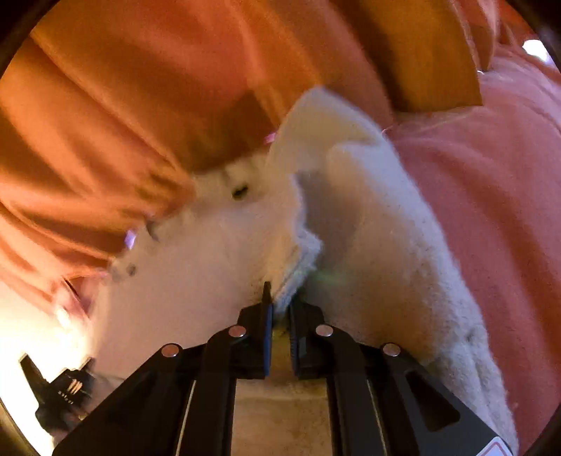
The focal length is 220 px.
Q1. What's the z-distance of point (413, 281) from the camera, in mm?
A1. approx. 74 millimeters

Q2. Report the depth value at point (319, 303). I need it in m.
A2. approx. 0.102 meters

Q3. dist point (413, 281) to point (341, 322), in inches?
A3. approx. 1.5 inches

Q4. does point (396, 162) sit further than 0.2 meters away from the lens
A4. no

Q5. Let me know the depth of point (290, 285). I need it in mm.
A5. approx. 99 millimeters

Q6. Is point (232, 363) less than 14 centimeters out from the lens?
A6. yes

